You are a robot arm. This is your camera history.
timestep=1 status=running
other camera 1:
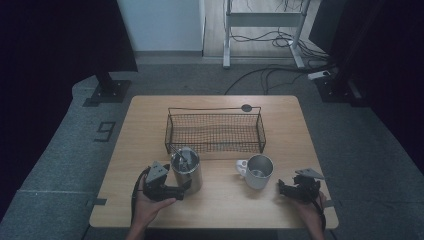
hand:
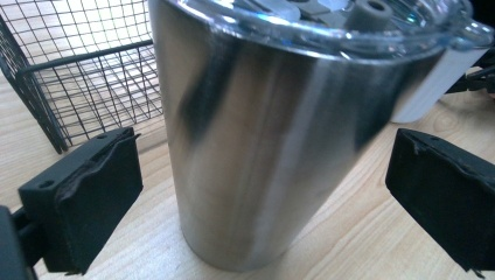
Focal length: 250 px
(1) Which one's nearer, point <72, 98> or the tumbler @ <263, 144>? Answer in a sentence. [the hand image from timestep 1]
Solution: The nearer one is the tumbler @ <263, 144>.
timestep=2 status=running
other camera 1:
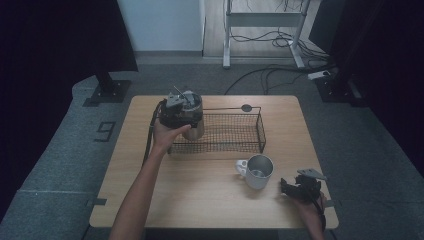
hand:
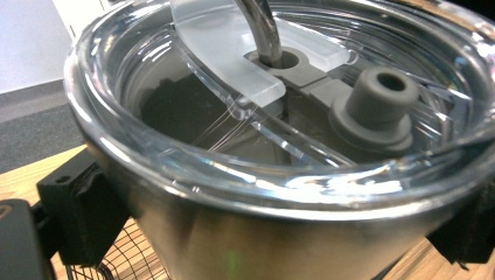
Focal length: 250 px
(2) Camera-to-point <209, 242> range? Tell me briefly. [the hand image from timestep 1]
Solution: 143 millimeters, roughly.
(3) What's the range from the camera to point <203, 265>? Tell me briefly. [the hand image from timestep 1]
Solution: Roughly 170 millimeters from the viewpoint.
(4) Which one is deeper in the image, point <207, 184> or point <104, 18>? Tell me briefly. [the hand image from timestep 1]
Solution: Point <104, 18>, I'd say.
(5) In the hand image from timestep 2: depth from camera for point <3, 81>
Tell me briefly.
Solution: Approximately 1287 millimeters.
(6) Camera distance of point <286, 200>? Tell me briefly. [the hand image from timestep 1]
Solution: Close to 100 millimeters.
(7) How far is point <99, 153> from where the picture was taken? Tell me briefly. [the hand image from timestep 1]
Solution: Depth: 72 millimeters.
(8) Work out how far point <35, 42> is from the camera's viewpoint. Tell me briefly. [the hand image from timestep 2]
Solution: Estimated at 1263 millimeters.
